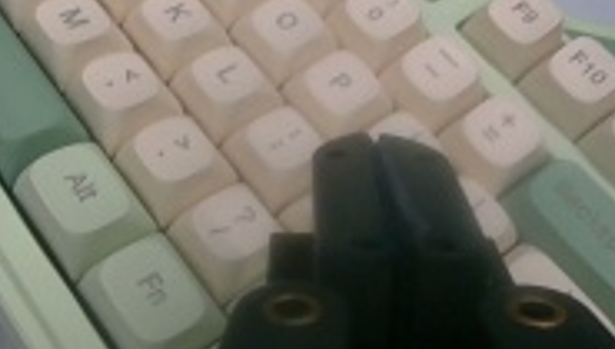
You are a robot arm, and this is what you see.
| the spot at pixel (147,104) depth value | 14 centimeters. |
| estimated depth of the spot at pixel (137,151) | 13 centimeters. |
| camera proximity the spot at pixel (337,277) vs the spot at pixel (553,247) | The spot at pixel (337,277). |
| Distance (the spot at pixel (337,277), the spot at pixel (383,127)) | 7 centimeters. |
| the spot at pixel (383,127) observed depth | 15 centimeters. |
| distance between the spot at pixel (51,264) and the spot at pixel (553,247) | 9 centimeters. |
